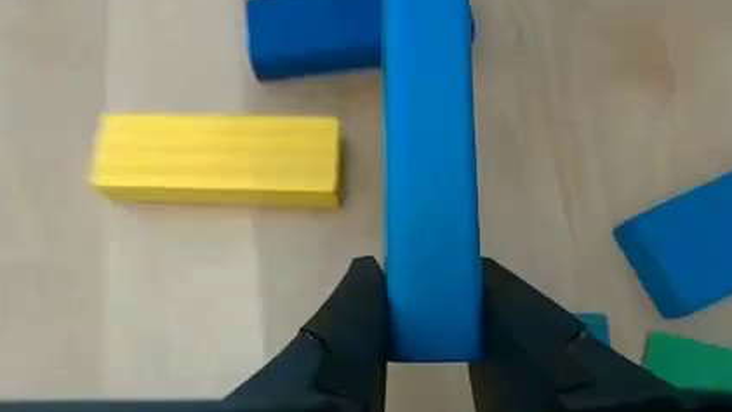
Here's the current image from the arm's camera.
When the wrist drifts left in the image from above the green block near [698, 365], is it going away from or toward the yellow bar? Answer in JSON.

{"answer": "toward"}

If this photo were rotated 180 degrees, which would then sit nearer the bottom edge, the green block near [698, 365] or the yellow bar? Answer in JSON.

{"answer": "the yellow bar"}

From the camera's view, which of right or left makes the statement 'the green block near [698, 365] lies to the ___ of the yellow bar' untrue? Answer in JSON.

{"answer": "left"}

